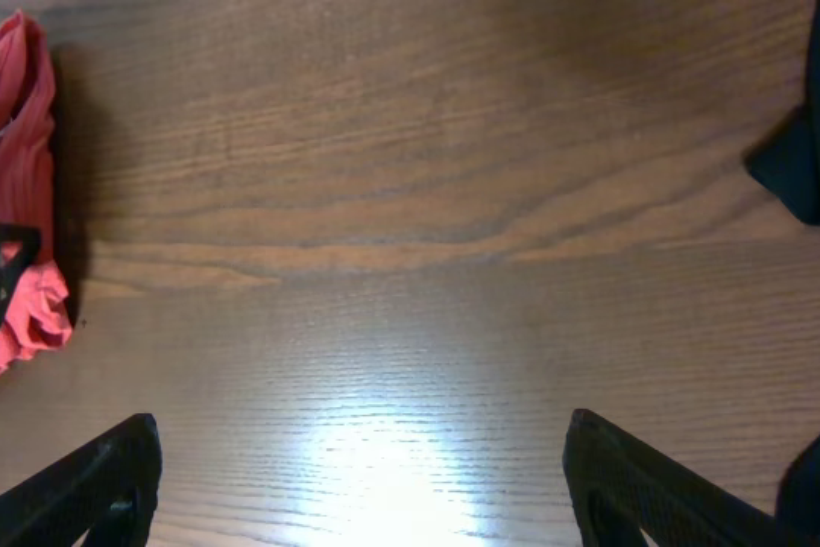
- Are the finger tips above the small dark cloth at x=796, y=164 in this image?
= Nope.
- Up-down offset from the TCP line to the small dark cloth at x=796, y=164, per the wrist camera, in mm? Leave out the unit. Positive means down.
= -20
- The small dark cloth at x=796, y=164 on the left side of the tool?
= Nope.
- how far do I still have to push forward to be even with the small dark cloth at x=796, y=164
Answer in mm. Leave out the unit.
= 167
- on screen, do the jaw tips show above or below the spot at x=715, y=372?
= Below.
